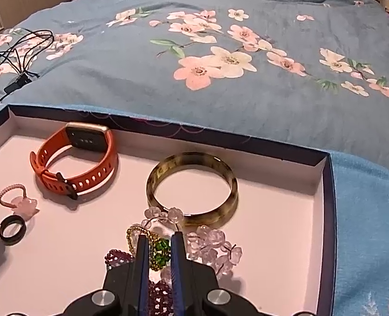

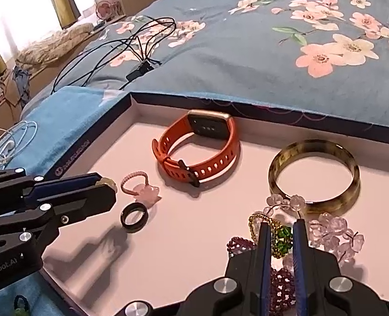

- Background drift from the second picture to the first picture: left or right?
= left
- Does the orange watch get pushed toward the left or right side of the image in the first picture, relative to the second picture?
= left
